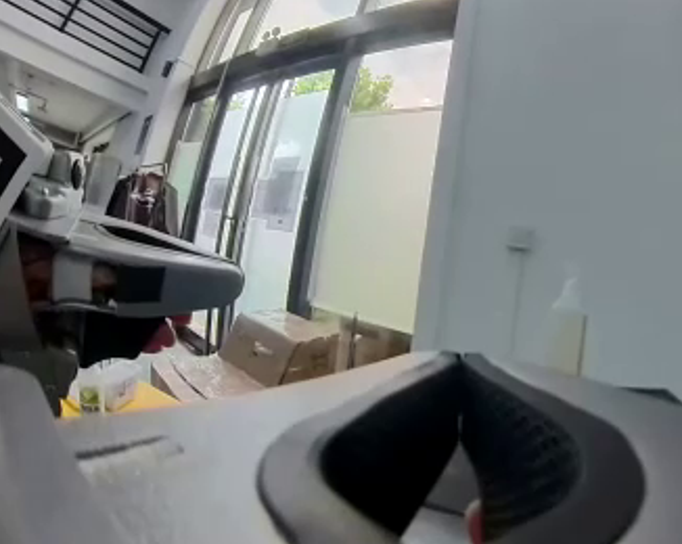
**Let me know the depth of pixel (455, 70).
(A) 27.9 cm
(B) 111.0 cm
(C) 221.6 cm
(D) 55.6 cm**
B

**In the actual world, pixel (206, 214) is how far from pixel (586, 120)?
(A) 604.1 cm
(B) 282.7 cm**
B

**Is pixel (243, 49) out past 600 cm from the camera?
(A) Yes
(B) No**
B

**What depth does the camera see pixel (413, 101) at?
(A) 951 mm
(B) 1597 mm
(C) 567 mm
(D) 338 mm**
B

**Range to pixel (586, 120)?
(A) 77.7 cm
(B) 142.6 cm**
A

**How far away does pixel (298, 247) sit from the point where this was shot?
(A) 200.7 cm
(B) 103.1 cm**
A

